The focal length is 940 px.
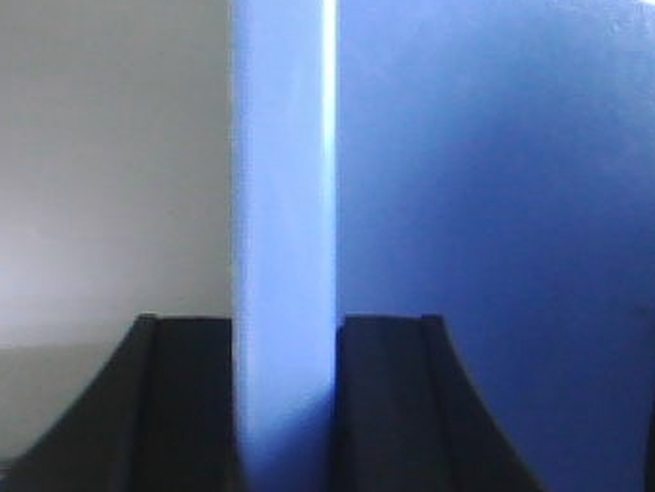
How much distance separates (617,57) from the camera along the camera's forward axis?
0.197 m

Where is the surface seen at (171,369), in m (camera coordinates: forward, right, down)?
(0.098, -0.016, 0.013)

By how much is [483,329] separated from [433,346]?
0.287 ft

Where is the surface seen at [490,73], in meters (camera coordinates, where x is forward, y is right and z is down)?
(0.183, 0.032, -0.034)

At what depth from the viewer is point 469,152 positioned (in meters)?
0.185

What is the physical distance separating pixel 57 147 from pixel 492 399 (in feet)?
3.096

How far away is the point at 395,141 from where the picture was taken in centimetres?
17.8

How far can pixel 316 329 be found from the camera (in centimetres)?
10.0

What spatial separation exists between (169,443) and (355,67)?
0.326 feet

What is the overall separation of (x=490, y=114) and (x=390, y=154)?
23mm

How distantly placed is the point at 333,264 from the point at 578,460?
0.385 ft

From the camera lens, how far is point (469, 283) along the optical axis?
7.39 inches

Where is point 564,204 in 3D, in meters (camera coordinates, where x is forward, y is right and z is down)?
(0.197, 0.049, -0.009)

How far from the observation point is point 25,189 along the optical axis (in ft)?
3.358

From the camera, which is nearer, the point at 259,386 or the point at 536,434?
the point at 259,386

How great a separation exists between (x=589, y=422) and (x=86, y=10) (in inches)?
36.96

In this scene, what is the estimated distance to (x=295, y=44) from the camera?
0.105 meters

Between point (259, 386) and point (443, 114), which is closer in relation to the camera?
point (259, 386)

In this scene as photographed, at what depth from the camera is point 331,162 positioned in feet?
0.355

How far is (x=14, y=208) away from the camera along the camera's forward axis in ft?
3.315

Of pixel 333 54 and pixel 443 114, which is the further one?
pixel 443 114
